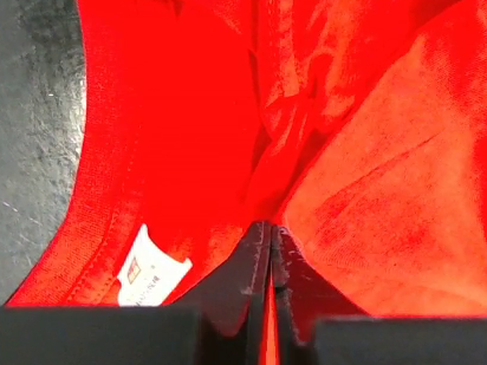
Would rotating the camera to the left push the red cloth located at <358, 67> further from the centre of view?
(A) no
(B) yes
(B) yes
Would a gripper nudging the red cloth located at <358, 67> straight to the image's vertical midline push it left or right?
(A) left
(B) right
(A) left
